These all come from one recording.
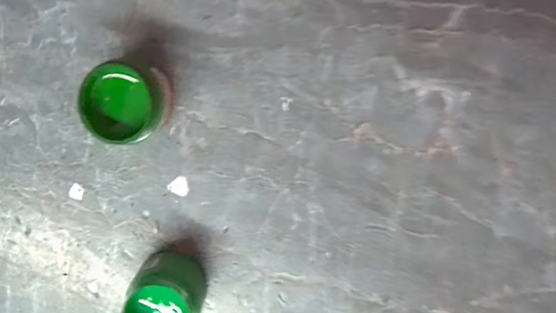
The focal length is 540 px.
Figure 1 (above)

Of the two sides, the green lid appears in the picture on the left.
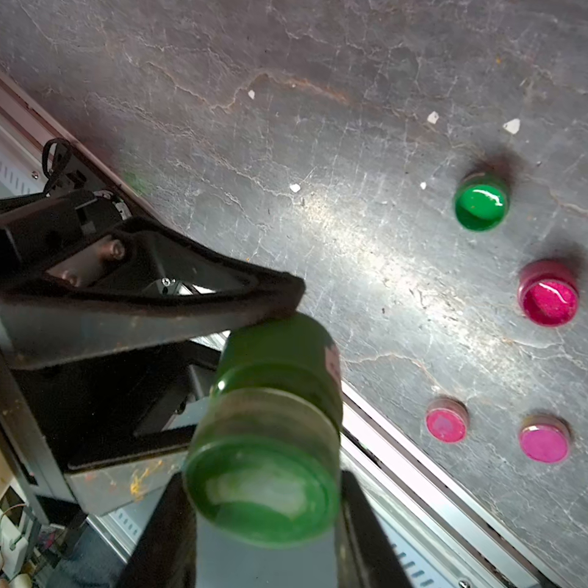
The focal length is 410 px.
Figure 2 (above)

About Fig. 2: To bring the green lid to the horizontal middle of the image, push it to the left.
